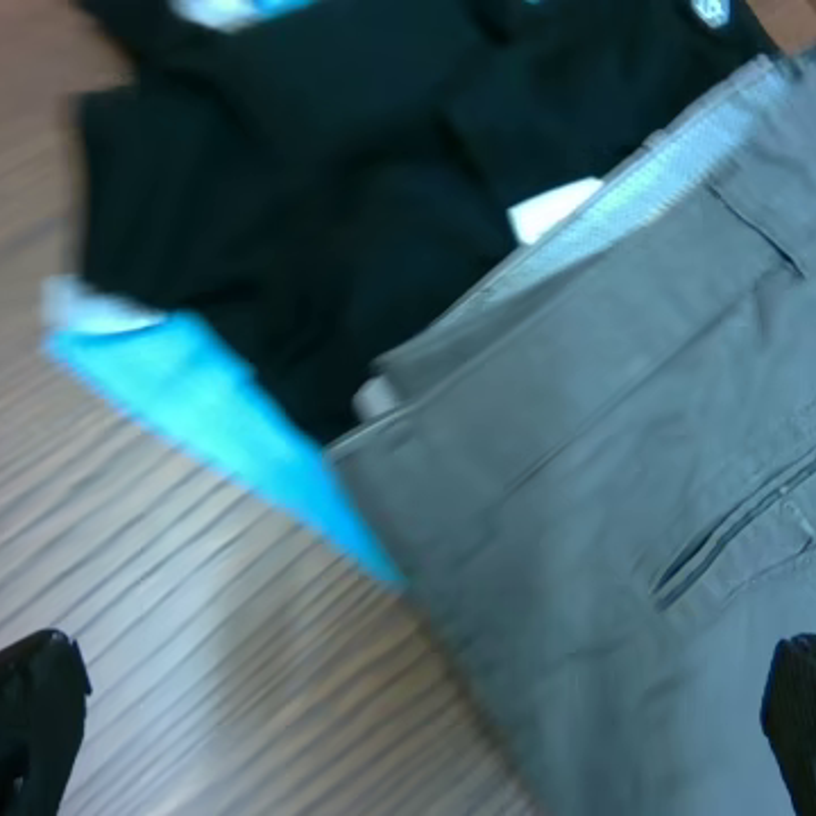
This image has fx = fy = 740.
Question: Which way is the black garment at column 275, row 207, left or right of the gripper jaws?
Answer: left

Question: Could you tell me how far to the left or right the stitched back pocket at column 794, row 511 is from the fingers (millimetres)?
Answer: right by 126

Question: To line the hand up with the waistband at column 658, row 168, how far left or right, and how far up or down (millimetres)?
Answer: right by 81, up by 39

Question: Determine if the end effector, advanced 300 millimetres along its pointing direction, would still be short of the stitched back pocket at column 794, row 511. (yes/no)
Answer: no

Question: Gripper vs the black garment at column 275, row 207 in the camera picture: move up or move down to point straight at it?
Answer: up

Question: How far does the black garment at column 275, row 207 lie from the point of view of this shot (millimetres)? Just the number.
Answer: 250

